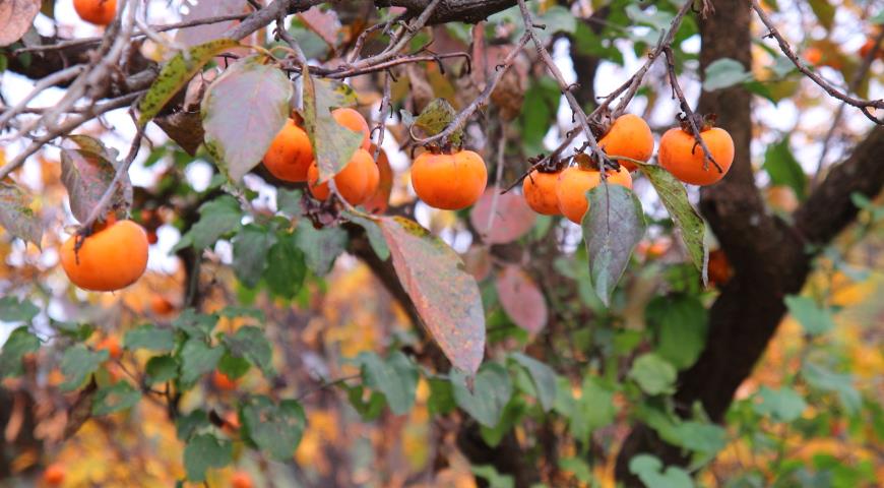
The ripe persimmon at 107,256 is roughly 6.6 centimeters across.
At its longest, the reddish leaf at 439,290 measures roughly 12.4 centimeters.
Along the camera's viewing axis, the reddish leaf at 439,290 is 94.6 centimeters out.
